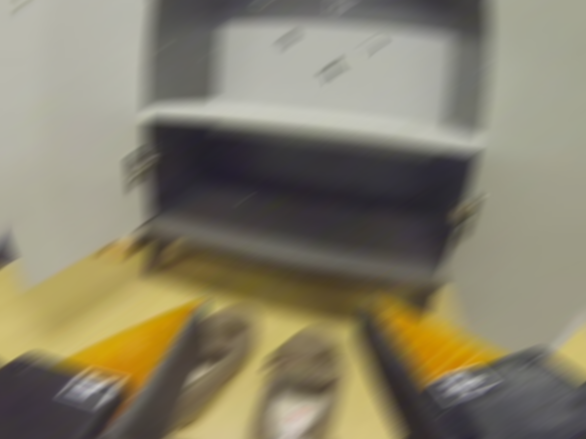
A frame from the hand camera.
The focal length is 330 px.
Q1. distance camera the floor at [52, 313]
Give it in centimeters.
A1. 39 centimetres

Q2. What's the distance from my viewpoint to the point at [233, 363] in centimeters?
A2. 32 centimetres

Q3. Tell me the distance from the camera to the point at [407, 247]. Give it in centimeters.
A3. 46 centimetres

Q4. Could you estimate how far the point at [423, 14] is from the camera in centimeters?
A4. 47 centimetres

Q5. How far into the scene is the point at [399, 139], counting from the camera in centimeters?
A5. 34 centimetres

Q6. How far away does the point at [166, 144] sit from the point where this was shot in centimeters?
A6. 50 centimetres

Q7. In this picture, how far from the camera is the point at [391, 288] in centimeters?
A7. 56 centimetres

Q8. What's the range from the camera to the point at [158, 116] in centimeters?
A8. 41 centimetres

